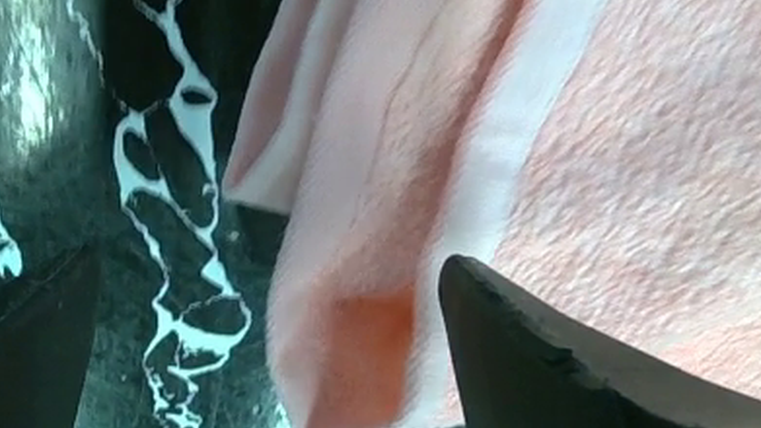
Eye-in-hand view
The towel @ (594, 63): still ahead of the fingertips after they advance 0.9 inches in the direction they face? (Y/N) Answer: Y.
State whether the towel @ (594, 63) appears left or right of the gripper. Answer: Right.
